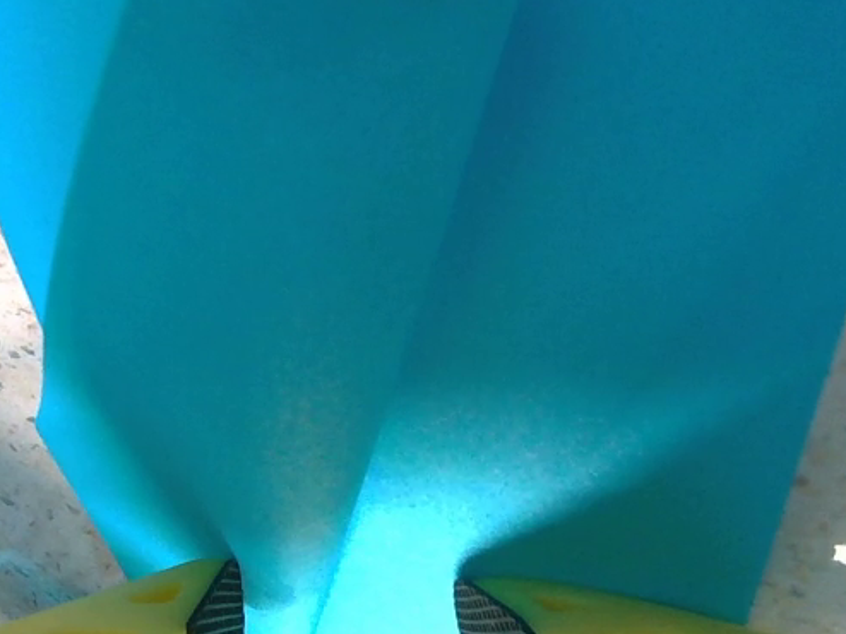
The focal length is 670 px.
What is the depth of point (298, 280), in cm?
7.1
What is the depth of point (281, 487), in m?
0.09
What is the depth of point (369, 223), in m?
0.07
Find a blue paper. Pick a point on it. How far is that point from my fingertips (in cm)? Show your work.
Where the fingertips would meet: at (363, 592), depth ≈ 9.3 cm
Blue paper: at (600, 405), depth ≈ 6.5 cm
Forward = object depth − fingertip depth = 6.5 − 9.3 = -2.8 cm
Right of the fingertips ≈ 2.3 cm
Down from the fingertips ≈ -2.9 cm
Straight-line distance = √(forward² + right² + down²) = √((-2.8)² + 2.3² + (-2.9)²) = 4.6 cm
